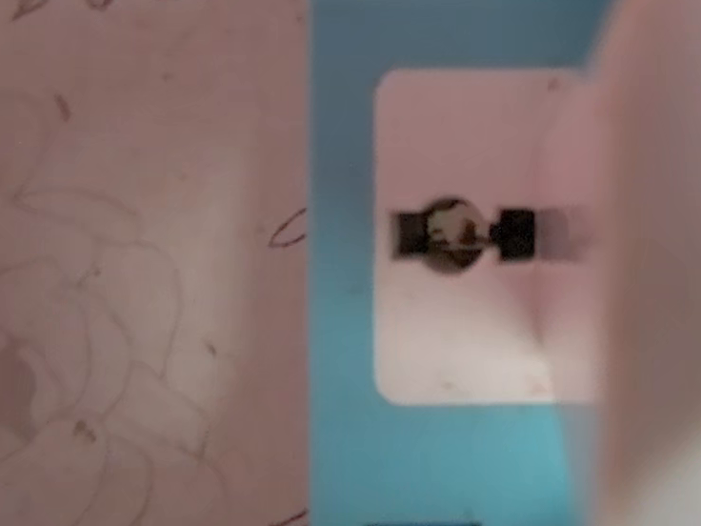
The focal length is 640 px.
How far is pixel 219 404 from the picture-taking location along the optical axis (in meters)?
0.108

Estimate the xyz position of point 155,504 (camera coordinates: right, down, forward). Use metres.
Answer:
(-0.027, 0.033, 0.112)

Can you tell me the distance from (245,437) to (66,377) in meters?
0.027

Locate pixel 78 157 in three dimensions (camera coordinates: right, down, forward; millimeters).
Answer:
(-38, -15, 109)

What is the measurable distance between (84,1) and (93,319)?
4.4cm

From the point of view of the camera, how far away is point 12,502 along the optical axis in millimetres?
116

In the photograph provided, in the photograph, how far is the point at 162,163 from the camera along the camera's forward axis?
10.6cm

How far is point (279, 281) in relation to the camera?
104 millimetres

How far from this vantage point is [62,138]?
0.357 ft

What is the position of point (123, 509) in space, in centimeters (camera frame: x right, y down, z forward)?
(-3.1, 3.3, 11.3)

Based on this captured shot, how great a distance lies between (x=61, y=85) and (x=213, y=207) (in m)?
0.027

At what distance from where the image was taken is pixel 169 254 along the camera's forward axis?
4.23 inches

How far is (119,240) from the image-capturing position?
0.356 ft

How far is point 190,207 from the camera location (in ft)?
0.347

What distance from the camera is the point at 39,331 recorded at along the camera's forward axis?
113 mm
